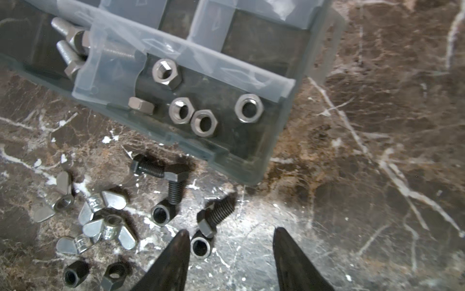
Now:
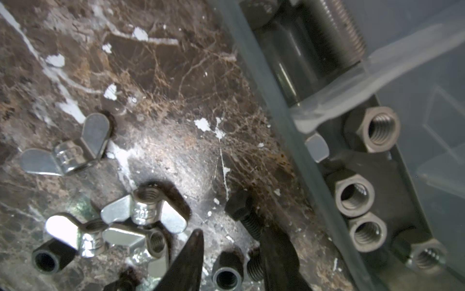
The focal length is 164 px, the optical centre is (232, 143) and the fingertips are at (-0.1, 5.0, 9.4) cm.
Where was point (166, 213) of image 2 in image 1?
[109, 198]
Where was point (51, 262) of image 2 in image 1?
[73, 276]
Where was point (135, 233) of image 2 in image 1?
[98, 220]
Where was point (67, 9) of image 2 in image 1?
[33, 137]
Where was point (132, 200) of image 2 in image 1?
[88, 202]
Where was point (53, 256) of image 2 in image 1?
[72, 271]
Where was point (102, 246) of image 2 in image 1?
[88, 241]
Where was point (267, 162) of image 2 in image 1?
[145, 132]
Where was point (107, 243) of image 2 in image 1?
[91, 240]
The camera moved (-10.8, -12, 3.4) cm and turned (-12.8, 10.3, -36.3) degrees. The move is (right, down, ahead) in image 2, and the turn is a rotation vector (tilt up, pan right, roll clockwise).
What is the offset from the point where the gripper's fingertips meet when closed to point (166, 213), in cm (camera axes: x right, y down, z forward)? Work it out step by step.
Match in image 1: (109, 198)
Lens distortion: small
With the camera's turn undone = (109, 198) rotated by (12.8, -10.3, 36.3) degrees = (57, 60)
Shift in y = 60 − 213 = -153 px
Pixels from centre = 60 − 143 = -83 px
Depth = (focal length × move down − pixels from centre × move ahead) ÷ shift = (164 × (-12) − (-83) × 3.4) ÷ (-153) = (-1968 − (-282.2)) ÷ (-153) = -1685.8 ÷ (-153) = 11.0 cm
Right of the camera ≈ -4.5 cm
Down from the camera ≈ 4.3 cm
Offset = (right, down, depth) − fingertips = (-4.5, 4.3, 11.0) − (-0.1, 5.0, 9.4) = (-4.4, -0.7, 1.6) cm
Between the fingers? no
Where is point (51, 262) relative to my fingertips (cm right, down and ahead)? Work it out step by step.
Match in image 1: (73, 276)
Lens distortion: small
With the camera's turn undone = (73, 276) rotated by (12.8, -10.3, 36.3) degrees = (-27, 110)
Shift in y = 110 − 262 = -152 px
Pixels from centre = 110 − 143 = -33 px
Depth = (focal length × move down − pixels from centre × move ahead) ÷ shift = (164 × (-12) − (-33) × 3.4) ÷ (-152) = (-1968 − (-112.2)) ÷ (-152) = -1855.8 ÷ (-152) = 12.2 cm
Right of the camera ≈ -13.5 cm
Down from the camera ≈ 8.2 cm
Offset = (right, down, depth) − fingertips = (-13.5, 8.2, 12.2) − (-0.1, 5.0, 9.4) = (-13.4, 3.2, 2.8) cm
Between the fingers? no
